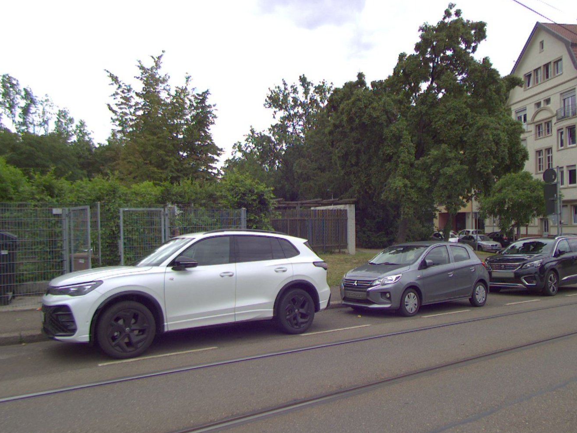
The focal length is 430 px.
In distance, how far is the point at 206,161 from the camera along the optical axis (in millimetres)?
27025

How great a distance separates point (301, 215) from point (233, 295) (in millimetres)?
13957

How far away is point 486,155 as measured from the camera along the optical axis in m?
13.9

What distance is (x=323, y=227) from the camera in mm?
20695

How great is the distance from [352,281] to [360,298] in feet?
1.26

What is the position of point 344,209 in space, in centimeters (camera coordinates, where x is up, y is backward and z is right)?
(35, -2126, 278)

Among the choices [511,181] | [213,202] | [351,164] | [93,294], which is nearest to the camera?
[93,294]

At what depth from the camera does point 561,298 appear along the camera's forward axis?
9.67m

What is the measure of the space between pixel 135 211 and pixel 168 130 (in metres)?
14.3

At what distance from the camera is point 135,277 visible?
5503 mm

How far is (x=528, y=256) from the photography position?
11908mm

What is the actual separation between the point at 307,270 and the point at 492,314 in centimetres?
348

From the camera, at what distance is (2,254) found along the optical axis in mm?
8236

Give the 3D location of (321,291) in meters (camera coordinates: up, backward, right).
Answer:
(-1.23, -7.31, 0.56)

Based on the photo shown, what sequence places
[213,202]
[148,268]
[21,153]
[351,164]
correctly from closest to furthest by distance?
[148,268] → [213,202] → [351,164] → [21,153]

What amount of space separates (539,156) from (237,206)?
3963cm

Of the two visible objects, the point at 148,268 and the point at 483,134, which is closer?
the point at 148,268

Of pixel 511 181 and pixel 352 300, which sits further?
pixel 511 181

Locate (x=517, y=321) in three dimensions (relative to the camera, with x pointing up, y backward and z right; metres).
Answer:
(-1.68, -7.16, 3.80)

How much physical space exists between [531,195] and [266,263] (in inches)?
841

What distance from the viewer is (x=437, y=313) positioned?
793 cm

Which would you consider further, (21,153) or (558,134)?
(21,153)

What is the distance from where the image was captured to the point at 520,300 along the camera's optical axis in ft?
32.1
